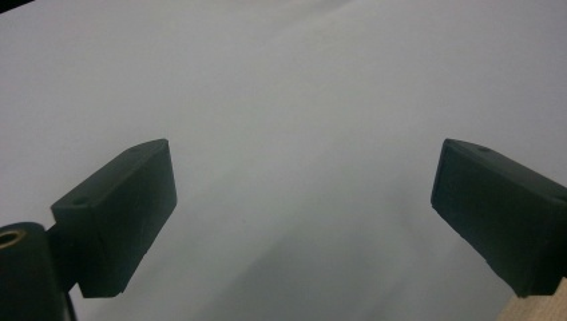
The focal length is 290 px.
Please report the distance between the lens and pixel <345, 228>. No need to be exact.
13 cm
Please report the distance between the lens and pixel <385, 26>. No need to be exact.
22 cm
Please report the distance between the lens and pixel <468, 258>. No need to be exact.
11 cm
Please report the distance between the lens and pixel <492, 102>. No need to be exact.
16 cm
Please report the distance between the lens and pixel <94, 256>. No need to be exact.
6 cm
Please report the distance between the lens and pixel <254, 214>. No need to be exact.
14 cm
